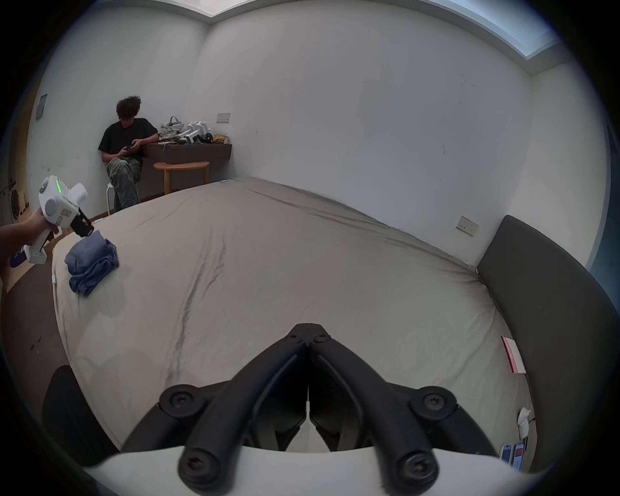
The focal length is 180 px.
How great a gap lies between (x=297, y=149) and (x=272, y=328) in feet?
4.03

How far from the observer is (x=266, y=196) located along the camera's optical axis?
1066mm

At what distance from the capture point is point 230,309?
0.38 meters

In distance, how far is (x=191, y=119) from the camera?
1398mm

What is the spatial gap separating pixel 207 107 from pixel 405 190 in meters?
1.96

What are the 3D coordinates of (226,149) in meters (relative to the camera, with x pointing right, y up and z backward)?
(-0.730, 0.867, -1.339)

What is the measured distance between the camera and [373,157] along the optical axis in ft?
3.46

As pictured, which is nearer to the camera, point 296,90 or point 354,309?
point 354,309

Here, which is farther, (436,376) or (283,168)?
(283,168)

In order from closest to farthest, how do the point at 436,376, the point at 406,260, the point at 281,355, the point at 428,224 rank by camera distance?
1. the point at 281,355
2. the point at 436,376
3. the point at 406,260
4. the point at 428,224

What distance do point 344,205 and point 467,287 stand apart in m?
0.95

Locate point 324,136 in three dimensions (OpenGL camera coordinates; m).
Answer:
(0.099, 0.767, -1.107)

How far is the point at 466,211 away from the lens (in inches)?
36.65

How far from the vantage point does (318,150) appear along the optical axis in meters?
1.16

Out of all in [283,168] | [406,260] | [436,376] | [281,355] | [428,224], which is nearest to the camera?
[281,355]

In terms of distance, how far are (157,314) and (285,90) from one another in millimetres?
1523

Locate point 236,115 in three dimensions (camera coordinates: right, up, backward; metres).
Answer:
(-0.636, 1.154, -1.239)

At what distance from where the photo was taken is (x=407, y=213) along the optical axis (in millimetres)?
1115

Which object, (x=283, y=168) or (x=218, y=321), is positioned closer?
(x=218, y=321)

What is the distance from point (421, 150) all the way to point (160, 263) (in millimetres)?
1409

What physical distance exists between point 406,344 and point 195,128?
5.985ft

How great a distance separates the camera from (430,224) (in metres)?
1.08

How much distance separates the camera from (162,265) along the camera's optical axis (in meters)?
0.41
